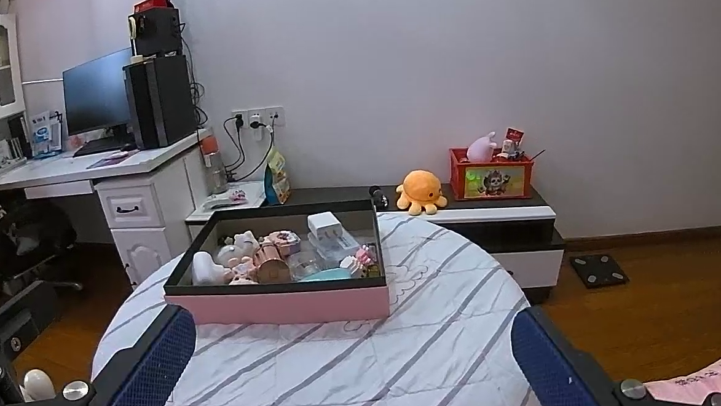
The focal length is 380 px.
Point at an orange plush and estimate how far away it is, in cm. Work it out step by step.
Pixel: (420, 193)
Endpoints: (399, 193), (441, 191)
Apparent size = √((441 - 399)² + (193 - 191)²) = 42 px
Real size ≈ 16.4 cm
Distance from the camera = focal length × real size / apparent size = 380 × 16.4 / 42 = 148.4 cm
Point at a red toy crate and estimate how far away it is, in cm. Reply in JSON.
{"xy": [503, 179], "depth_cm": 144.2}
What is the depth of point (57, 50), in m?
1.60
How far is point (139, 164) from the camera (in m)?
1.22
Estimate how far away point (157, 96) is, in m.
1.32
